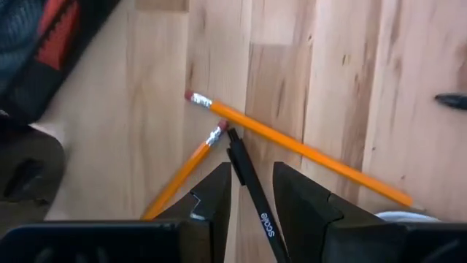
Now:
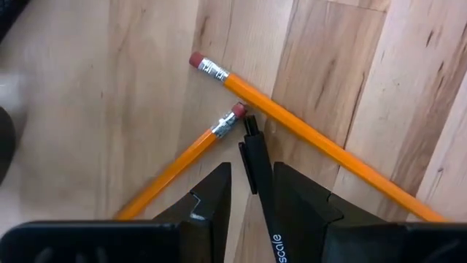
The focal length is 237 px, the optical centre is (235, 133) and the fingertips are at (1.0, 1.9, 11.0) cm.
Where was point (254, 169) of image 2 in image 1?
[240, 166]
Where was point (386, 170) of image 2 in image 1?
[336, 154]
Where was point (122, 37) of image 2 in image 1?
[136, 86]
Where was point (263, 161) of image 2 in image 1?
[246, 160]
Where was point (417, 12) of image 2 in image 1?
[331, 45]
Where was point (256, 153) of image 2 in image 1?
[240, 154]
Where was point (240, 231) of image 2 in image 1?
[236, 228]
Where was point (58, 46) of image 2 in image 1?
[92, 98]
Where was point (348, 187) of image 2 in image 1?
[311, 171]
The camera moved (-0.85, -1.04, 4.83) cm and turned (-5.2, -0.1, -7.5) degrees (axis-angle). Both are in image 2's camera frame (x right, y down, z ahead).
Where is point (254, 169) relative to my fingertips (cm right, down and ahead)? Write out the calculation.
Match in image 1: (240, 166)
Lens distortion: small
With the camera's turn undone = (240, 166) rotated by (5.2, 0.1, 7.5) degrees = (237, 145)
Shift in y = 145 - 169 = -24 px
Pixels from centre = 145 - 133 = 12 px
Depth = (focal length * move down - pixels from centre * move ahead) / shift = (237 * (-1.04) - 12 * 4.83) / (-24) = (-246.48 - 57.96) / (-24) = -304.44 / (-24) = 12.7 cm
Right of the camera = (x - centre x) * depth / focal length = (254 - 235) * 12.7 / 237 = 1.0 cm
Down from the camera = (y - centre y) * depth / focal length = (169 - 133) * 12.7 / 237 = 1.9 cm
From the fingertips = (right, down, depth) - fingertips = (1.0, 1.9, 12.7) - (1.0, 1.9, 11.0) = (0.0, 0.0, 1.7) cm
Between the fingers? no
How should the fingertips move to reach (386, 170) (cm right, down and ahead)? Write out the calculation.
Match in image 1: (336, 154)
Lens distortion: small
With the camera's turn undone = (336, 154) rotated by (5.2, 0.1, 7.5) degrees = (334, 145)
Shift in x = 334 - 386 = -52 px
Pixels from centre = 334 - 235 = 99 px
Depth = (focal length * move right - pixels from centre * move ahead) / shift = (237 * (-0.85) - 99 * 4.83) / (-52) = (-201.45 - 478.17) / (-52) = -679.62 / (-52) = 13.1 cm
Right of the camera ~ 8.5 cm
Down from the camera ~ 2.1 cm
From the fingertips = (right, down, depth) - fingertips = (8.5, 2.1, 13.1) - (1.0, 1.9, 11.0) = (7.5, 0.2, 2.1) cm
Between the fingers? no
